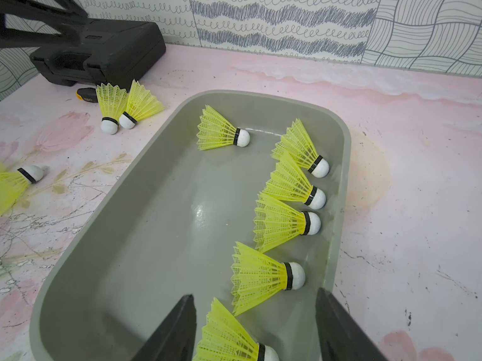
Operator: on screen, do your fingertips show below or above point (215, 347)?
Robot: The fingertips appear above point (215, 347) in the frame.
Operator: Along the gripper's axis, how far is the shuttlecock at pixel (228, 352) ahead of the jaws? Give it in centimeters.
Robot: Around 3.6 centimeters forward.
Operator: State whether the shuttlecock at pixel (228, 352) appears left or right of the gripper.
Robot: Left, judging by the image.
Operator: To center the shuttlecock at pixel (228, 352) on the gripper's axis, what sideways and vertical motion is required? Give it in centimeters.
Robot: It's 2.2 centimeters left and 10.7 centimeters down.
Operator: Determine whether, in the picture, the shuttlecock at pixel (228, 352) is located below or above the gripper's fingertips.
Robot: In the picture, the shuttlecock at pixel (228, 352) is below the gripper's fingertips.
